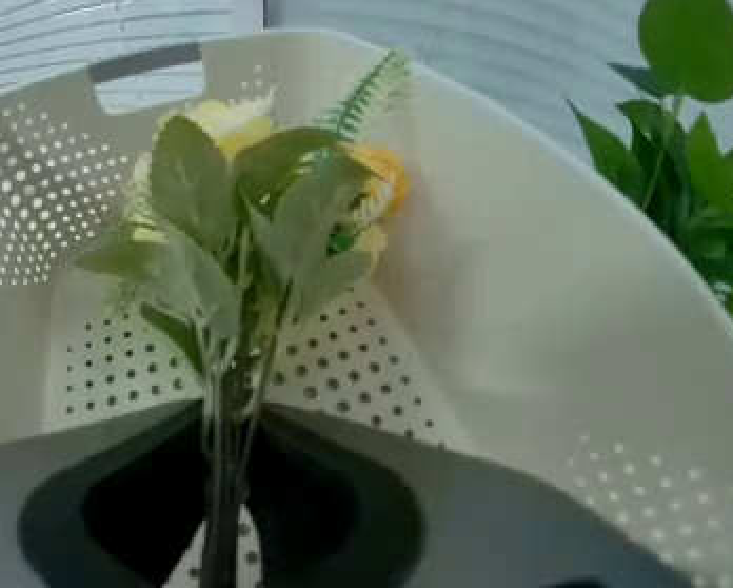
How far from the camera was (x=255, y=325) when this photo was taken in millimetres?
102

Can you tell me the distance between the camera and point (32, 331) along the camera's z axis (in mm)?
126

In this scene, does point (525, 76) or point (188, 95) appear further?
point (525, 76)

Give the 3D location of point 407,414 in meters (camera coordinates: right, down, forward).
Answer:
(0.026, 0.069, 0.190)

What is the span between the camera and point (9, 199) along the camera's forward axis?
0.111 metres

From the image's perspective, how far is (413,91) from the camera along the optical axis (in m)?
0.144

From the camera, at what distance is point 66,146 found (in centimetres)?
12.7

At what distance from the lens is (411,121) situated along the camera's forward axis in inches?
5.95

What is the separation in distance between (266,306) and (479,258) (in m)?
0.097

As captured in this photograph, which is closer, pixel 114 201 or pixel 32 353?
pixel 32 353

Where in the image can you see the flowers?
(253, 207)

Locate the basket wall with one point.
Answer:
[569,323]

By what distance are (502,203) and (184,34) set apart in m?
0.331

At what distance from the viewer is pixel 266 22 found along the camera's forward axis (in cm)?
21.9

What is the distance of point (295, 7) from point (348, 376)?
1.014 ft

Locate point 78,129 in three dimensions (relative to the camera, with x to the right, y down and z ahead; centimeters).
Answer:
(-17.3, -10.3, 12.6)

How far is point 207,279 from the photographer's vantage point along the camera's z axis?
3.56 inches

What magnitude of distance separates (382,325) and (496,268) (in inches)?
3.60
